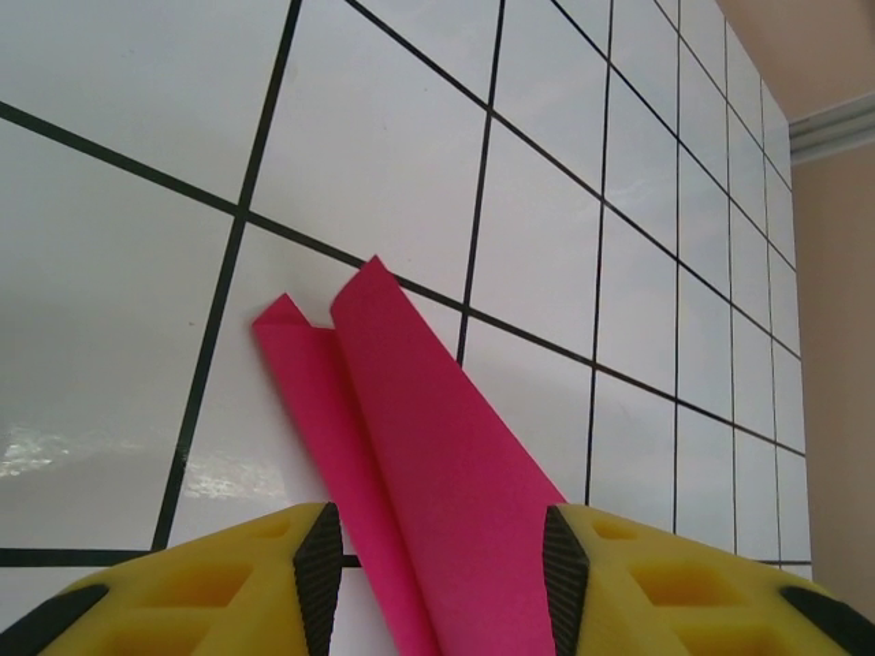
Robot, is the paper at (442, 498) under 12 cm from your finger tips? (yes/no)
yes
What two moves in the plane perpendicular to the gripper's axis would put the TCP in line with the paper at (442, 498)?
0.1 cm right, 5.6 cm down
